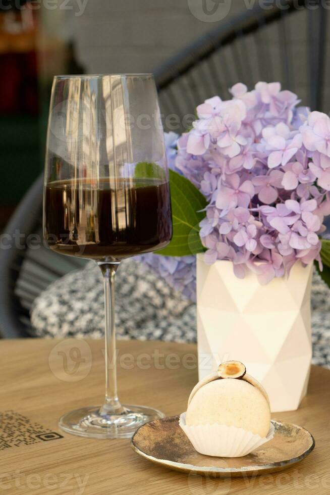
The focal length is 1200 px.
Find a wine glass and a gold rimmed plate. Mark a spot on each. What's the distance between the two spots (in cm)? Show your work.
Wine glass: at (106, 202), depth ≈ 78.0 cm
Gold rimmed plate: at (193, 462), depth ≈ 72.2 cm
Difference in the image plane ≈ 16.7 cm
Depth difference = 78.0 - 72.2 = 5.8 cm
Distance = √(difference in the image plane² + depth difference²) = √(16.7² + 5.8²) = 17.7 cm
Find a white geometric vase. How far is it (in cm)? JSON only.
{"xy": [257, 327], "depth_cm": 84.7}
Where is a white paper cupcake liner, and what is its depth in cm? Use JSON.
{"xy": [223, 439], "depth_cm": 72.2}
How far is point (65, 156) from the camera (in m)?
0.780
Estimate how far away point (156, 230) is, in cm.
80.4
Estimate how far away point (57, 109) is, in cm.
79.0
